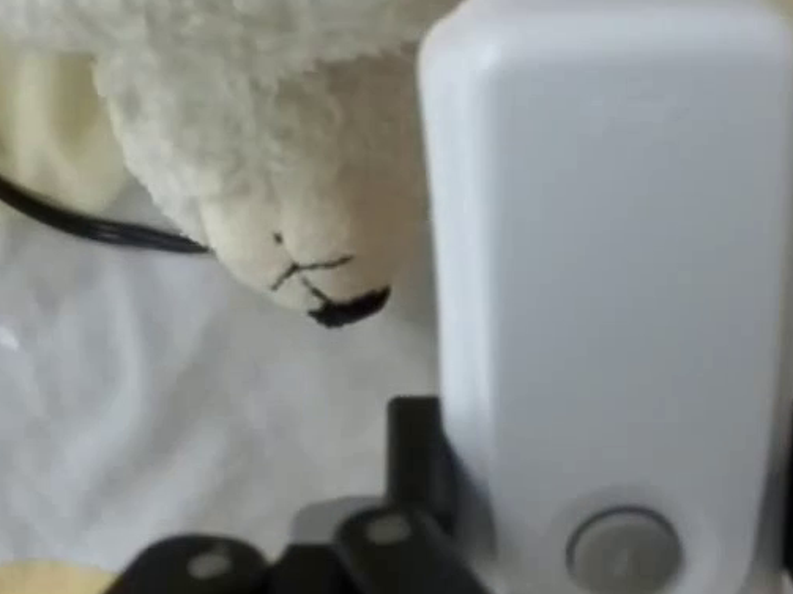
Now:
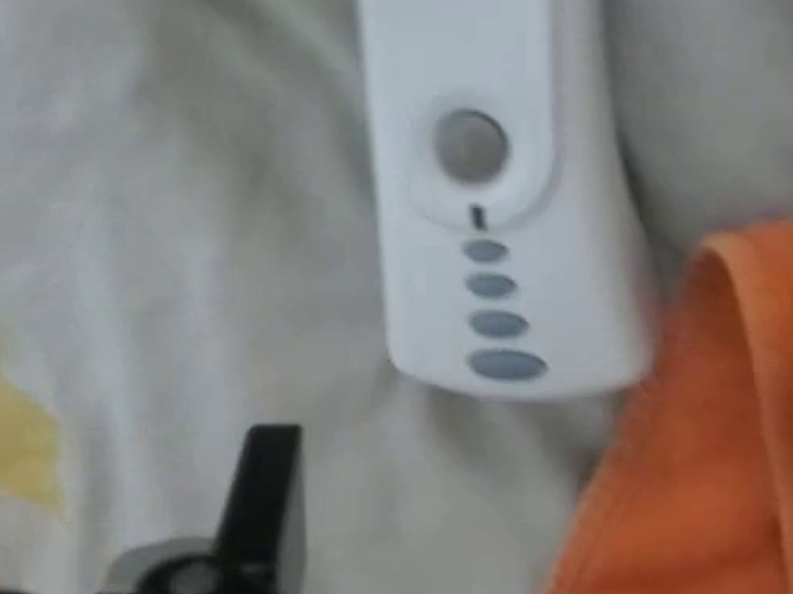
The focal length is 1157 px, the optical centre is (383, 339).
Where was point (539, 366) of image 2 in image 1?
out of view
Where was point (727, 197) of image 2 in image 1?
out of view
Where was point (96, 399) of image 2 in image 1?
out of view
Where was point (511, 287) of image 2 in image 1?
out of view
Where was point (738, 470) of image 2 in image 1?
out of view
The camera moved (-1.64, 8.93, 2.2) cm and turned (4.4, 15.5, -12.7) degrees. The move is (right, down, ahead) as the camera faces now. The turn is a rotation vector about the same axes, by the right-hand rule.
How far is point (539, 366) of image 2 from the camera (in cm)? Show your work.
Match in image 1: out of view, so can't triangulate
Depth by eye ≈ 26.2 cm
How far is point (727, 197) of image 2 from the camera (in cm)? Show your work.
Match in image 1: out of view, so can't triangulate
Depth by eye ≈ 23.6 cm
